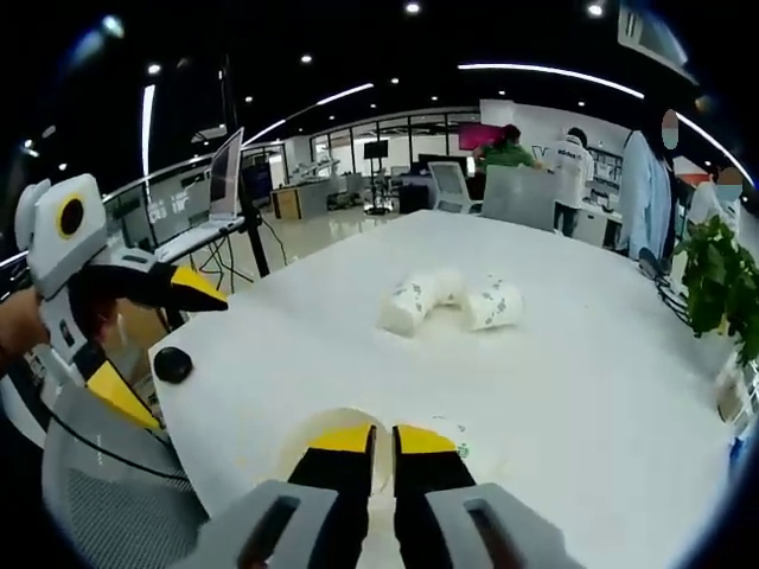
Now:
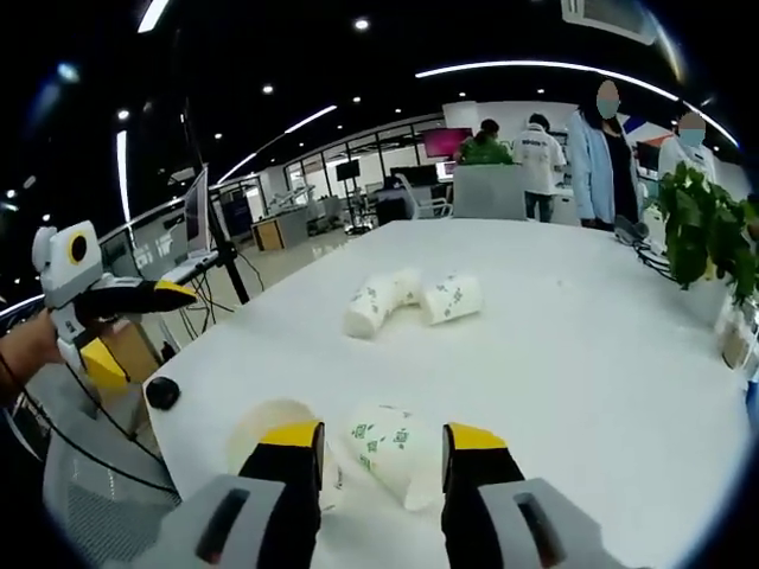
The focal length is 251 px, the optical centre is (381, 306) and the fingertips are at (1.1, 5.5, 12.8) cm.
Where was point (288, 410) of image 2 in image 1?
[344, 417]
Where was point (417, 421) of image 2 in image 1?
[472, 436]
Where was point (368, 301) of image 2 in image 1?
[412, 298]
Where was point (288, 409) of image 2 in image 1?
[344, 416]
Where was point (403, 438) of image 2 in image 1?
[464, 453]
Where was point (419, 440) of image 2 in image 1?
[476, 457]
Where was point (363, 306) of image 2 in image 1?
[407, 302]
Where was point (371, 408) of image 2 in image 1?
[426, 419]
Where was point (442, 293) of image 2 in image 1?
[487, 301]
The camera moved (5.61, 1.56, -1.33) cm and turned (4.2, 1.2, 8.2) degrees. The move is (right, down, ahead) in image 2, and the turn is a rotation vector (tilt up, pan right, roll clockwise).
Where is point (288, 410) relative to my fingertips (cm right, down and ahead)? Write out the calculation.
Same point in image 1: (344, 417)
Lens distortion: too large to triangulate
Estimated depth ~ 16.0 cm
Right of the camera ~ -6.7 cm
Down from the camera ~ 7.5 cm
Offset = (right, down, depth) - fingertips = (-6.7, 7.5, 16.0) - (1.1, 5.5, 12.8) = (-7.8, 2.0, 3.2) cm
Between the fingers? no
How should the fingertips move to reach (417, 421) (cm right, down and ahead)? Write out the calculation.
Same point in image 1: (472, 436)
Lens distortion: too large to triangulate
Estimated depth ~ 17.2 cm
Right of the camera ~ 2.7 cm
Down from the camera ~ 8.6 cm
Offset = (right, down, depth) - fingertips = (2.7, 8.6, 17.2) - (1.1, 5.5, 12.8) = (1.6, 3.1, 4.4) cm
Between the fingers? no
